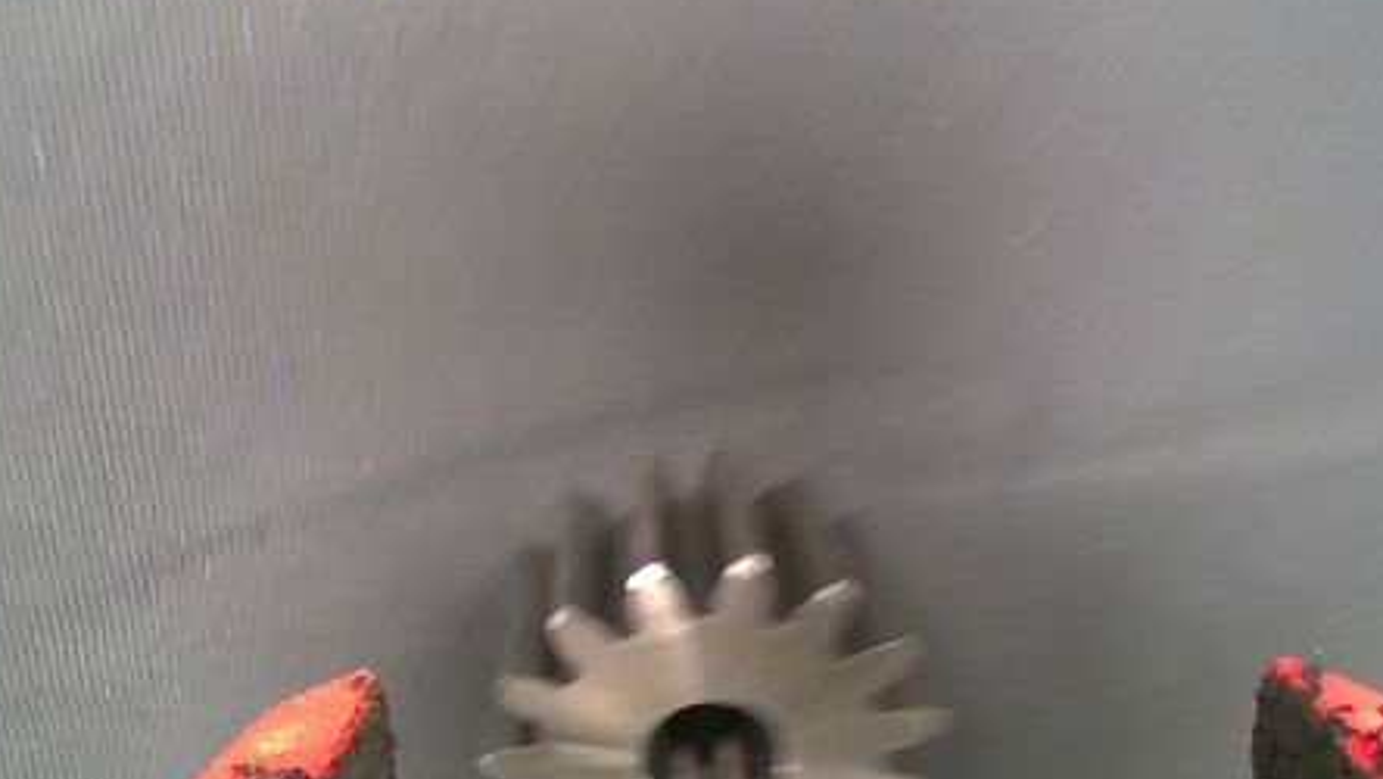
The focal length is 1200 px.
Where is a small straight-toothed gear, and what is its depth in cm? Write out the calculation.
Pixel: (708, 718)
Edges: (512, 653), (910, 745)
Apparent size = sqrt((910 - 512)^2 + (745 - 653)^2) = 408 px
Actual size: about 4.7 cm
Distance = focal length * actual size / apparent size = 1200 * 4.7 / 408 = 13.8 cm
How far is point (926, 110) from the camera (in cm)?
14.1
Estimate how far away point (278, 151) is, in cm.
13.5
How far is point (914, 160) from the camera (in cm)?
14.3
